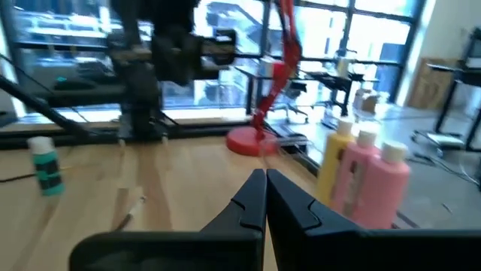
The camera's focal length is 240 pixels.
### Teleop check — nudging the hand 8 centimeters forward, would it still be short of the white cap at <394, 149>?
Yes.

### In gripper-forward terms, how far away is the yellow-orange bottle from the tips (centimeters)?
About 27.2 centimeters.

### How far sideways must you move the gripper to be aligned with the white cap at <394, 149> (centimeters)?
17.7 centimeters to the right.

### Side of the yellow-orange bottle with respect to the end effector: left or right?
Right.

